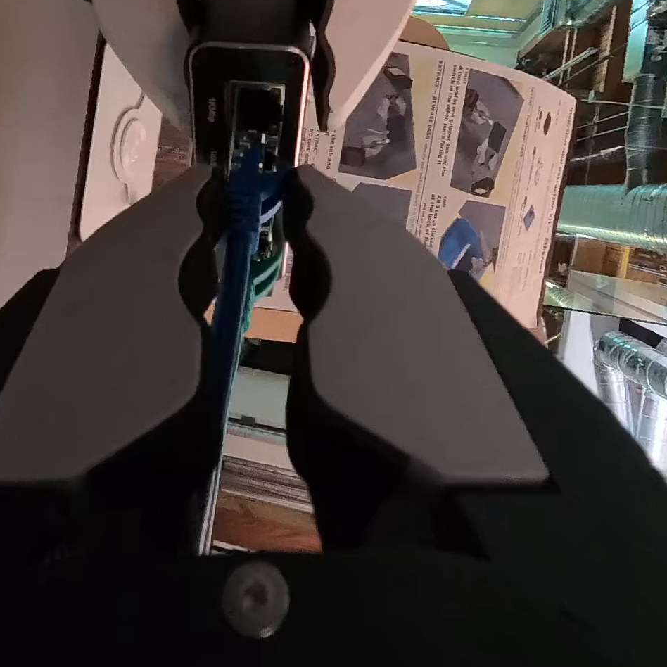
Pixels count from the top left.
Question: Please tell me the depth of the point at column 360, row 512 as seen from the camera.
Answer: Maybe 8.0 cm.

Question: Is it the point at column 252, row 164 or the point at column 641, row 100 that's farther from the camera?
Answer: That's the point at column 641, row 100.

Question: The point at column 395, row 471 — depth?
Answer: Around 7.2 cm.

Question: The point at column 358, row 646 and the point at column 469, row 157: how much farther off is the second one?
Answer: 52.8 cm.

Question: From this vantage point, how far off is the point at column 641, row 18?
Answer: Roughly 399.7 cm.

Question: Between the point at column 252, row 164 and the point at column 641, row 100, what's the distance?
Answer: 483.5 cm or so.

